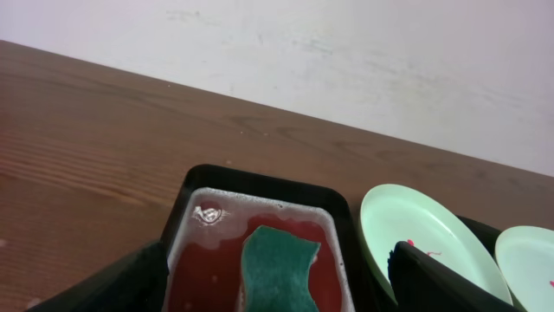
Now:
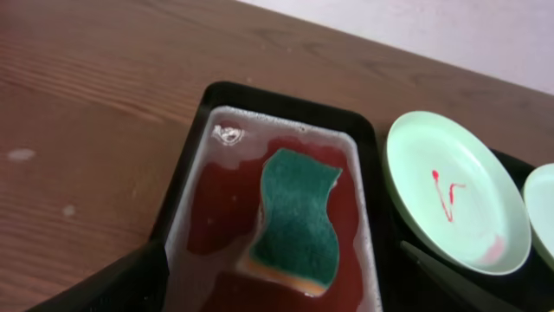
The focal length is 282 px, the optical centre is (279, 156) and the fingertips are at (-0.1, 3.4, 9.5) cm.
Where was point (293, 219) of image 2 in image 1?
[275, 298]
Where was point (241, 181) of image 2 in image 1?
[221, 260]
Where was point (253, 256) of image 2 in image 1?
out of view
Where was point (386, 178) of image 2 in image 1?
[363, 249]
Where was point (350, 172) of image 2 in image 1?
[329, 245]
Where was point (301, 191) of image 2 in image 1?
[282, 268]
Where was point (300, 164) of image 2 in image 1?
[280, 240]
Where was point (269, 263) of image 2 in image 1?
out of view
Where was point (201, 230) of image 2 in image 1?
out of view
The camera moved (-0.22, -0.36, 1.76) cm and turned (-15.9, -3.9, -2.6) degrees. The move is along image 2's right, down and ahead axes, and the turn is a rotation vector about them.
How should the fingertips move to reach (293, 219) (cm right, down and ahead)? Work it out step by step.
Match in image 1: (275, 298)
Lens distortion: small, but there's too little parallax to triangulate reliably
Depth ≈ 23.0 cm
Right of the camera = (x - centre x) × depth / focal length = (293 - 279) × 23.0 / 282 = 1.1 cm
Down from the camera = (y - centre y) × depth / focal length = (219 - 156) × 23.0 / 282 = 5.1 cm
Offset = (right, down, depth) - fingertips = (1.1, 5.1, 23.0) - (-0.1, 3.4, 9.5) = (1.2, 1.7, 13.5) cm
Between the fingers? no
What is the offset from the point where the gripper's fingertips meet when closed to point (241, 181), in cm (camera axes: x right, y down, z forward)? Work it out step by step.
Match in image 1: (221, 260)
Lens distortion: small
Corrected for the turn = (221, 260) rotated by (15.9, 3.9, 2.6) degrees = (241, 175)
Parallax in y = 175 - 181 = -6 px, too small to triangulate
Depth ≈ 26.7 cm
Right of the camera = (x - centre x) × depth / focal length = (241 - 279) × 26.7 / 282 = -3.6 cm
Down from the camera = (y - centre y) × depth / focal length = (181 - 156) × 26.7 / 282 = 2.4 cm
Offset = (right, down, depth) - fingertips = (-3.6, 2.4, 26.7) - (-0.1, 3.4, 9.5) = (-3.5, -1.0, 17.2) cm
Between the fingers? no
